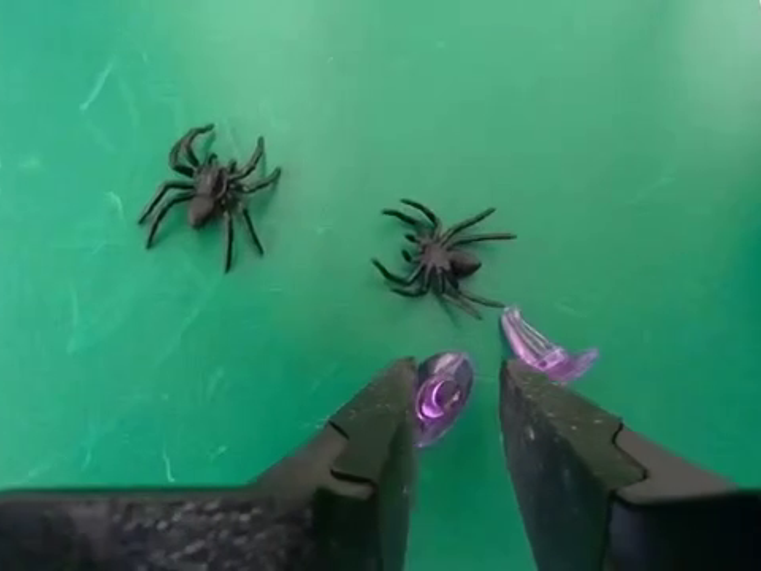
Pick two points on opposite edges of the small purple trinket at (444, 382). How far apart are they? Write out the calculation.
Physical size ≈ 1.8 cm
Edges: (444, 352), (444, 433)
Size in pixels = 433 - 352 = 81 px
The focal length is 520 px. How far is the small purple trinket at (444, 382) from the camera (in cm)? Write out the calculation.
Distance from the camera = focal length × physical size / size in pixels = 520 × 1.8 / 81 = 11.6 cm
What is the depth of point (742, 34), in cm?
16.4
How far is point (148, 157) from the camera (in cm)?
11.8
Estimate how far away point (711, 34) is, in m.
0.161
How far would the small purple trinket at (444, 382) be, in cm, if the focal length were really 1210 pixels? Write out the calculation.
Distance from the camera = focal length × physical size / size in pixels = 1210 × 1.8 / 81 = 26.9 cm
